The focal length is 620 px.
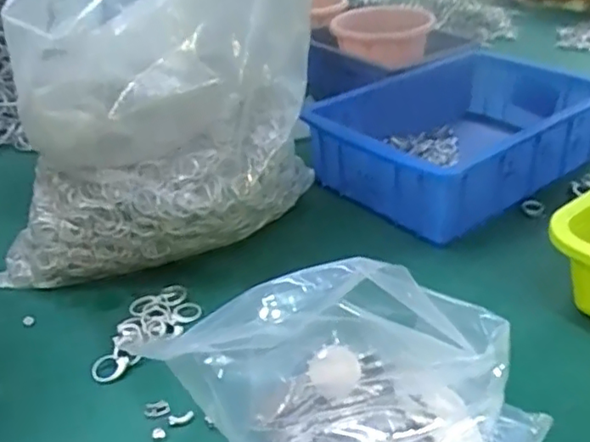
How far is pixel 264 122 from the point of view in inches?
20.31

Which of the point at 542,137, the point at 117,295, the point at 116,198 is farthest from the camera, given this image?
the point at 542,137

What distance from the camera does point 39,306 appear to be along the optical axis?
514mm

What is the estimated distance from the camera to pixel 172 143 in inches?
18.98

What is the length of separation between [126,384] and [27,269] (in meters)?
0.152

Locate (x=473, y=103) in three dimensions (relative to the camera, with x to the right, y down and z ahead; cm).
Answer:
(23.0, -15.2, 79.8)

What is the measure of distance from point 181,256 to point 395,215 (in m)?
0.221

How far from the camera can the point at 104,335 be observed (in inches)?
18.36

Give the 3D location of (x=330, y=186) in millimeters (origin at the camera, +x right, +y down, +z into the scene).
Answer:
(38, -37, 668)

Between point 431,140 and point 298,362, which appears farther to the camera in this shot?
point 431,140

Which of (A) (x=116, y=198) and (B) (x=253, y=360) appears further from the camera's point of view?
(A) (x=116, y=198)

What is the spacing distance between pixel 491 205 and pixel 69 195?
14.90 inches

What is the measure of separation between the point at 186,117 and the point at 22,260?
0.627 feet

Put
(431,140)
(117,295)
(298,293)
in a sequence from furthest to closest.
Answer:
1. (431,140)
2. (117,295)
3. (298,293)

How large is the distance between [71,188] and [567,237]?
369 mm

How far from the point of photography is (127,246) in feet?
1.631

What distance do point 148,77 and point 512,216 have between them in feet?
1.199

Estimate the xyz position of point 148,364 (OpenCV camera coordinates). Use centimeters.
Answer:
(-10.4, 10.2, 44.5)

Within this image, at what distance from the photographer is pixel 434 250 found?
0.551 metres

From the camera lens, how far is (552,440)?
369 millimetres

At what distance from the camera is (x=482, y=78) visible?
30.17 inches

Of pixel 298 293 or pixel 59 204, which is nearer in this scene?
pixel 298 293

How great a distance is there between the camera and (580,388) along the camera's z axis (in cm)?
40.3
